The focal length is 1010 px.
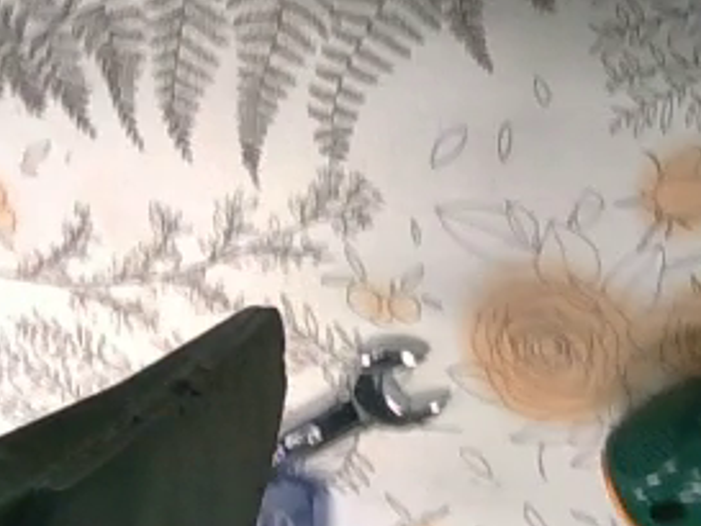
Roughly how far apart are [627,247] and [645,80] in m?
0.040

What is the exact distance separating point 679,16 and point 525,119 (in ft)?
0.134

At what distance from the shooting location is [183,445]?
0.372 feet

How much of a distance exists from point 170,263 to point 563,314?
103mm

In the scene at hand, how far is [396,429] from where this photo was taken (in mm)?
274

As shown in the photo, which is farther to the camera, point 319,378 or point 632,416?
point 319,378

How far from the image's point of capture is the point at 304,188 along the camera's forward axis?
0.812 ft

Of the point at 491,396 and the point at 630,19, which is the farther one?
the point at 491,396

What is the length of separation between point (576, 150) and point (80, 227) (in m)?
0.134

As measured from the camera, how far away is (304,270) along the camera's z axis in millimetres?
260

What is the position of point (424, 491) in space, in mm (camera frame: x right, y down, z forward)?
(21, 63, 282)

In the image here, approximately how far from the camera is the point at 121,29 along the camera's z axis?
24.4 centimetres

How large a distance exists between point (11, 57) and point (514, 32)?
0.126 metres

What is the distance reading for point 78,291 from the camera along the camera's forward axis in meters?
0.289

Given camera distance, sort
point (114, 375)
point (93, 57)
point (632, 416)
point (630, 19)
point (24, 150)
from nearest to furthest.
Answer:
point (630, 19)
point (632, 416)
point (93, 57)
point (24, 150)
point (114, 375)

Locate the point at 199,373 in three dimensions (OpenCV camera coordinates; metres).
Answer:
(-0.017, 0.012, 0.119)

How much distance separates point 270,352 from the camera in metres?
0.149

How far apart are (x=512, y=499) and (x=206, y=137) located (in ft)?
0.407

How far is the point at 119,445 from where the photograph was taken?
9.8 cm

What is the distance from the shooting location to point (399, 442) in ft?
0.908

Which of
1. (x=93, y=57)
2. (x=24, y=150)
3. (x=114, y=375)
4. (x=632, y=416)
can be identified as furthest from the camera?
(x=114, y=375)

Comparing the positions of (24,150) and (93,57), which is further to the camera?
(24,150)

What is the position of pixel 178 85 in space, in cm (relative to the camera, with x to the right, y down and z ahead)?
(-4.0, -4.2, 24.6)
